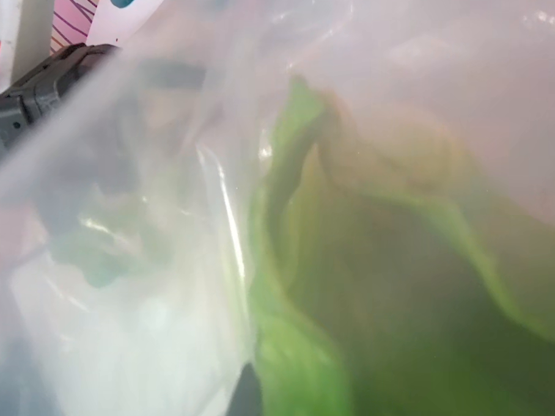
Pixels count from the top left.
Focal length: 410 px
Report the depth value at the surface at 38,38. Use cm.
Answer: 19.0cm
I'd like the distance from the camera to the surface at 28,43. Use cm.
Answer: 18.5cm
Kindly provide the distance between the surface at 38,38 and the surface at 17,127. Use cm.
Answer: 4.6cm
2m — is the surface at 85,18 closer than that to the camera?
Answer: yes
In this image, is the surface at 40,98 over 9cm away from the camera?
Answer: yes
